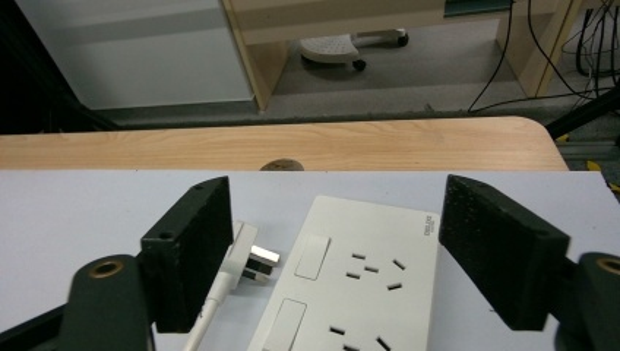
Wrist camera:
- I'm wondering how far the plug at pixel x=244, y=253 is from point x=546, y=296. In cm, please.
- 15.9 centimetres
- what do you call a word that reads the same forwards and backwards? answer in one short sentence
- it's called a palindrome.
- Which is more close to camera, point x=44, y=28 or the spot at pixel x=366, y=291?
- The spot at pixel x=366, y=291
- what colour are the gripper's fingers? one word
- black
- Say whether point x=537, y=263 is located less than 2.8 centimetres from the camera that shot this. Yes or no?
- No
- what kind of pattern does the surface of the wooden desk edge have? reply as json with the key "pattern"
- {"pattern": "wood grain"}
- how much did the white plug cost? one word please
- unknown
- How much further from the camera does point x=493, y=65 appear to be than the plug at pixel x=244, y=253 (cm)?
- 131.8 centimetres
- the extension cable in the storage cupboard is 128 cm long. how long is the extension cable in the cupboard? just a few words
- 128 cm long
